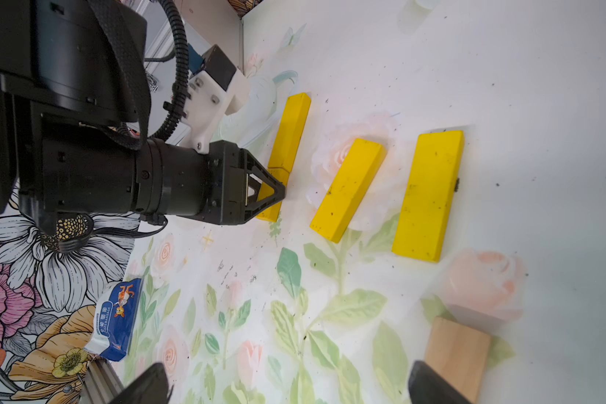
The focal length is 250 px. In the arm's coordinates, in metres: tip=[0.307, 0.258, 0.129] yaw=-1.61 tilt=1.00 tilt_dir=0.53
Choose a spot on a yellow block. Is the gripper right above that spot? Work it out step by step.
Yellow block: at (294, 126)
Where the gripper would land: (394, 347)
Error right in the picture ~ -0.087 m
Error up in the picture ~ 0.224 m
Picture right, in the arm's axes = (cos(yaw), sin(yaw)) = (cos(-1.61), sin(-1.61)) = (-0.039, -0.999)
Picture up, in the arm's axes = (-sin(yaw), cos(yaw)) = (0.999, -0.039)
Move = error right * picture right + error up * picture up = -0.087 * (-0.039, -0.999) + 0.224 * (0.999, -0.039) = (0.227, 0.078) m
New position = tip + move = (0.307, 0.258) + (0.227, 0.078) = (0.534, 0.336) m
Distance to move = sqrt(0.227**2 + 0.078**2) = 0.240 m
Lined up (within 0.02 m)? 0.240 >= 0.02, so no
